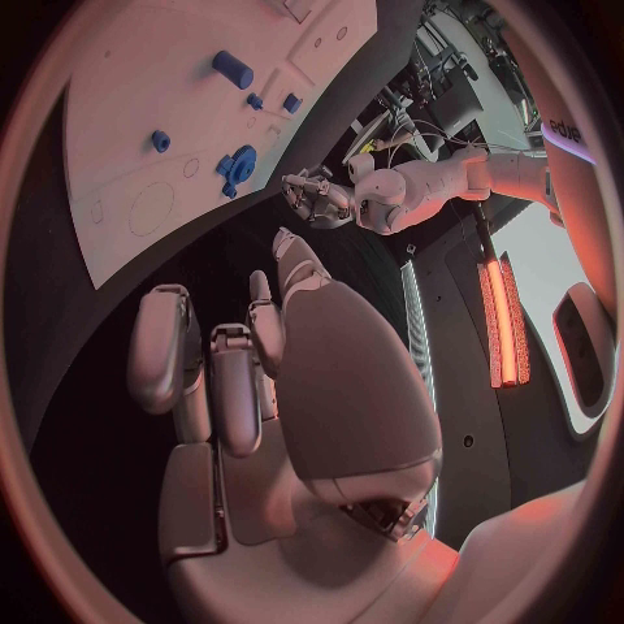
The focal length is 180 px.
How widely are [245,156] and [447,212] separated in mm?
3064

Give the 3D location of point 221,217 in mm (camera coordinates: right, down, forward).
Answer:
(-190, -166, 334)

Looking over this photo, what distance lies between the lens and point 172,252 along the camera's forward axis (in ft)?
0.81

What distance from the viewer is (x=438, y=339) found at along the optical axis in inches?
55.45

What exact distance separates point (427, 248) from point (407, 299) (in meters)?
0.90

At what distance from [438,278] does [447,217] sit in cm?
102.0

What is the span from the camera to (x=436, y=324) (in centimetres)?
153.1

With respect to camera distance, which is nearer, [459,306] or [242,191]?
[242,191]

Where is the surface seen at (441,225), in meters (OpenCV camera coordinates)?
(2.080, -1.083, 2.130)

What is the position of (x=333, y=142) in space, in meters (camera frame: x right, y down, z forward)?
(0.100, -0.536, 0.560)

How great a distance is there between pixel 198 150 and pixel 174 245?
15.3cm

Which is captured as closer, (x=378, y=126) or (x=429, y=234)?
(x=378, y=126)

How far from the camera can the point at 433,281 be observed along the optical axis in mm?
1873

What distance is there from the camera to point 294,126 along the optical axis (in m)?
0.28

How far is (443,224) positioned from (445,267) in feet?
2.56

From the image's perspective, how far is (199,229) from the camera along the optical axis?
0.28 metres

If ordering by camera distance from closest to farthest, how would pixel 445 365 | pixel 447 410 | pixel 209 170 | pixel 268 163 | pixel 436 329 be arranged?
1. pixel 209 170
2. pixel 268 163
3. pixel 447 410
4. pixel 445 365
5. pixel 436 329

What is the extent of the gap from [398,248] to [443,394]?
6.486 feet

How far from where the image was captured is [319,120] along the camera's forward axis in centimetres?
33.3

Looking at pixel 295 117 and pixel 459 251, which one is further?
pixel 459 251

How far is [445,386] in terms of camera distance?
1.12 metres

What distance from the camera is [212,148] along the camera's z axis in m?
0.17

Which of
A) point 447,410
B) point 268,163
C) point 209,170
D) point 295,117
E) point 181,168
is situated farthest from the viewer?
point 447,410
